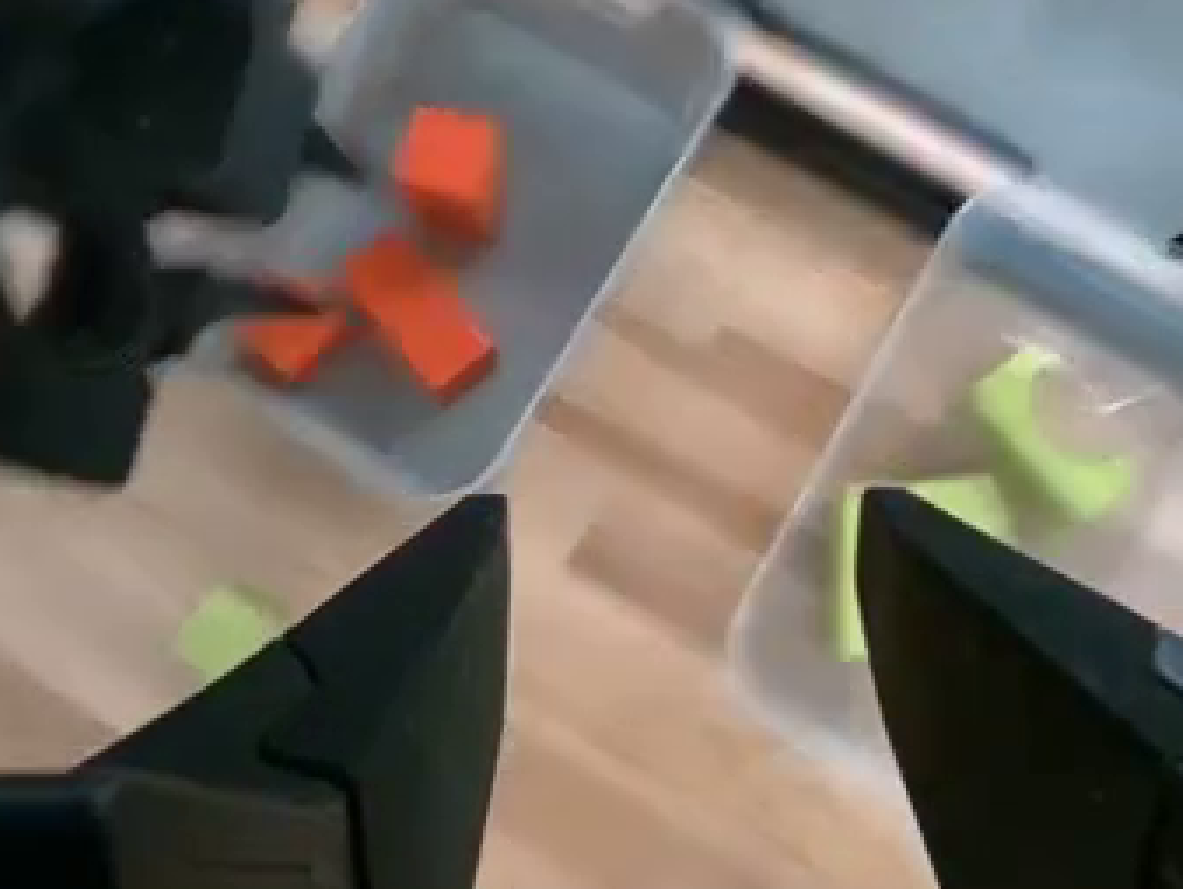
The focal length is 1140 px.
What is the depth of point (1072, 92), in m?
1.412
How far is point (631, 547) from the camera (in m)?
0.439
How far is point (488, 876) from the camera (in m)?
0.411
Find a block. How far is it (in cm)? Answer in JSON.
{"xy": [449, 148], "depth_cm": 40.5}
